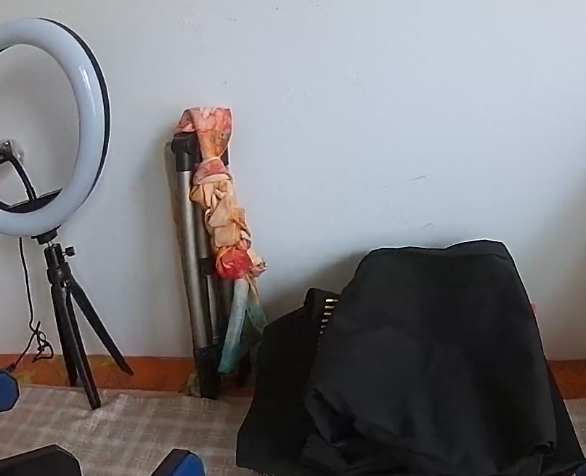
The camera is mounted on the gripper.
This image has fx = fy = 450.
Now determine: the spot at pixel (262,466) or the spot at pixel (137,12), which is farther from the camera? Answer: The spot at pixel (137,12)
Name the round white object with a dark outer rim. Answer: a ring light
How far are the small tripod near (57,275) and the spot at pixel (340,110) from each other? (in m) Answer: Around 0.378 m
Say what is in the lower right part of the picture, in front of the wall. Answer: folded black fabric
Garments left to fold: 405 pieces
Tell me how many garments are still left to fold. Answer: There are 405 pieces left to fold.
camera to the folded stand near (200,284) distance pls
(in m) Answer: Around 0.470 m
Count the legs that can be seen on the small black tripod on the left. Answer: three legs
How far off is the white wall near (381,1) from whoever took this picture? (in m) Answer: Around 0.409 m
